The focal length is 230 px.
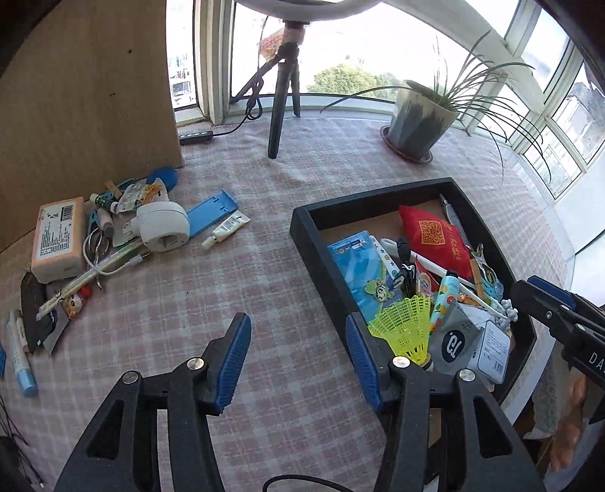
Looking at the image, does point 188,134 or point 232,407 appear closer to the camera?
point 232,407

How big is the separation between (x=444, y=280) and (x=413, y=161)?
0.934ft

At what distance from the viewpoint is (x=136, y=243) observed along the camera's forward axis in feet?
0.774

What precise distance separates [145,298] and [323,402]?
8.61 inches

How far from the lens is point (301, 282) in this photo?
0.254 m

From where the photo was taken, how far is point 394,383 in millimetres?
68

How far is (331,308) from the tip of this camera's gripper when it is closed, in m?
0.107

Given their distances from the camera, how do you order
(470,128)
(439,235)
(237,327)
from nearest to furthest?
(237,327), (439,235), (470,128)

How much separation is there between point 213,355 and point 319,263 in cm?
15.6

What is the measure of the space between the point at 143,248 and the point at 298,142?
29.1 centimetres

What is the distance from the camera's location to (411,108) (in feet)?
1.000

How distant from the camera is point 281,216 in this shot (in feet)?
0.944

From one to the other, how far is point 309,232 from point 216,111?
0.298 meters

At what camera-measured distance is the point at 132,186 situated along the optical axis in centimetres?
24.6

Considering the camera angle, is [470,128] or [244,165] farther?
[470,128]

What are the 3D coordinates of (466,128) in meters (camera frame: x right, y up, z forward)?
(0.648, 0.500, 0.650)

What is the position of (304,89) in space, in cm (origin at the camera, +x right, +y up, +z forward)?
(0.3, 36.4, 41.9)

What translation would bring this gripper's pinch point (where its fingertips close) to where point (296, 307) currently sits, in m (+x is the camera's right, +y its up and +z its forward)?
(-0.007, -0.020, 0.110)

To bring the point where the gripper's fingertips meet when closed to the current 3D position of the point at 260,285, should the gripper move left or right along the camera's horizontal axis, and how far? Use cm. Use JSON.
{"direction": "left", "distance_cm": 4.5}

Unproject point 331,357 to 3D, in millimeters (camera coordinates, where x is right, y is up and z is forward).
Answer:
(30, -105, 222)

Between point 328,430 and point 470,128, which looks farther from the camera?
point 470,128

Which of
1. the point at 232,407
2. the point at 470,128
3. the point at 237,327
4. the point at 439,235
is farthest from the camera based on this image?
the point at 470,128

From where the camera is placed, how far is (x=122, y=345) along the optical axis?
0.182 m

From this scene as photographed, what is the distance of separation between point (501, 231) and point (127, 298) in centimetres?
68.1

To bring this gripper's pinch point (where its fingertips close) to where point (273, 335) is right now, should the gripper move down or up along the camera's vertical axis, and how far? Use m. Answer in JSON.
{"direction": "down", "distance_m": 0.046}

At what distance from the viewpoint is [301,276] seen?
25.7 centimetres

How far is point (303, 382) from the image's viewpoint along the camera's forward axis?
0.205m
